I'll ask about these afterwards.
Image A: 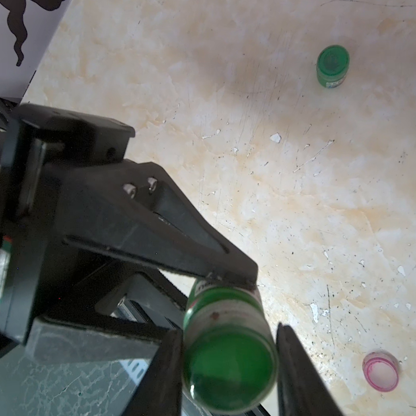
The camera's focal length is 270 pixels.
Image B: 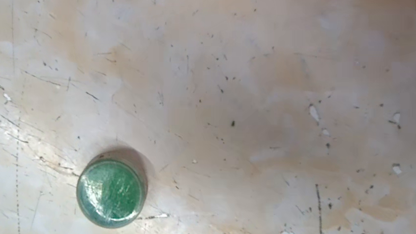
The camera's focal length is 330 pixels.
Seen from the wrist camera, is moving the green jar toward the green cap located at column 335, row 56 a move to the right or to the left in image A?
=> right
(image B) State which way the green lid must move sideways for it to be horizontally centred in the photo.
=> right
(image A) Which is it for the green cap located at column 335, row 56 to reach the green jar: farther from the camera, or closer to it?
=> closer
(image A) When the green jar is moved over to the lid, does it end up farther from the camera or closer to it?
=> farther
